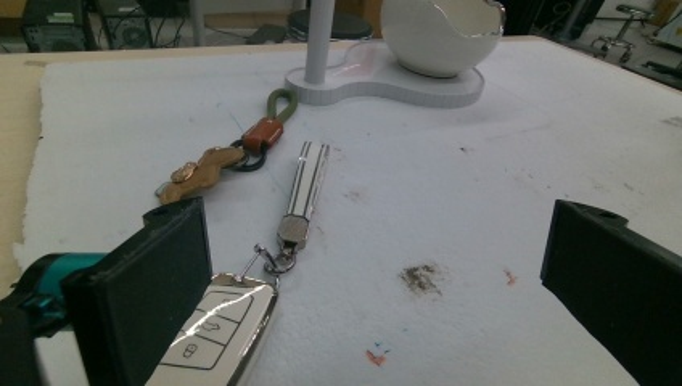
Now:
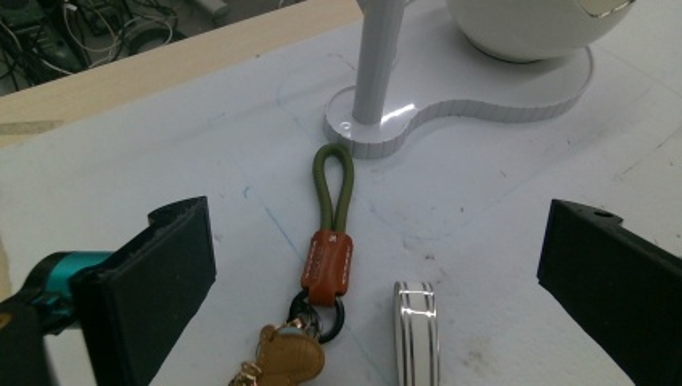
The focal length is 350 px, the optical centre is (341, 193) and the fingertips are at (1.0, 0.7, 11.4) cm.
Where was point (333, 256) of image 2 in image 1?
[267, 128]
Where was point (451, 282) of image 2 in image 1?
[348, 161]
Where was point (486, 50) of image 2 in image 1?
[408, 66]
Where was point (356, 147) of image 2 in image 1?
[302, 95]
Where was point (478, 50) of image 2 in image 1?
[405, 68]
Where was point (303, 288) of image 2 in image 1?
[241, 140]
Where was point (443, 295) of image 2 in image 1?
[340, 166]
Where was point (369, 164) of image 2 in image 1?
[309, 107]
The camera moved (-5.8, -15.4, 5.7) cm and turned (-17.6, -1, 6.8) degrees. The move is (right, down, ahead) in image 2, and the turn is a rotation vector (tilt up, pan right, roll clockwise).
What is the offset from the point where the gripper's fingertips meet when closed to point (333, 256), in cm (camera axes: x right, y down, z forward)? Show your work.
Same point in image 1: (267, 128)
Lens distortion: small
With the camera's turn undone = (267, 128) rotated by (17.6, 1, -6.8) degrees = (251, 17)
Shift in y = 17 − 256 = -239 px
Pixels from centre = 17 − 193 = -176 px
Depth = (focal length × move down − pixels from centre × move ahead) / shift = (350 × (-15.4) − (-176) × 5.7) / (-239) = (-5390 − (-1003.2)) / (-239) = -4386.8 / (-239) = 18.4 cm
Right of the camera = (x − centre x) × depth / focal length = (333 − 341) × 18.4 / 350 = -0.4 cm
Down from the camera = (y − centre y) × depth / focal length = (256 − 193) × 18.4 / 350 = 3.3 cm
Offset = (right, down, depth) − fingertips = (-0.4, 3.3, 18.4) − (1.0, 0.7, 11.4) = (-1.4, 2.6, 7.0) cm
Between the fingers? no
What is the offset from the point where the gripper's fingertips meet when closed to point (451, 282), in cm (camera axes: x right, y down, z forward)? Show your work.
Same point in image 1: (348, 161)
Lens distortion: small
With the camera's turn undone = (348, 161) rotated by (17.6, 1, -6.8) degrees = (344, 45)
Shift in y = 45 − 282 = -237 px
Pixels from centre = 45 − 193 = -148 px
Depth = (focal length × move down − pixels from centre × move ahead) / shift = (350 × (-15.4) − (-148) × 5.7) / (-237) = (-5390 − (-843.6)) / (-237) = -4546.4 / (-237) = 19.2 cm
Right of the camera = (x − centre x) × depth / focal length = (451 − 341) × 19.2 / 350 = 6.0 cm
Down from the camera = (y − centre y) × depth / focal length = (282 − 193) × 19.2 / 350 = 4.9 cm
Offset = (right, down, depth) − fingertips = (6.0, 4.9, 19.2) − (1.0, 0.7, 11.4) = (5.0, 4.2, 7.8) cm
Between the fingers? no
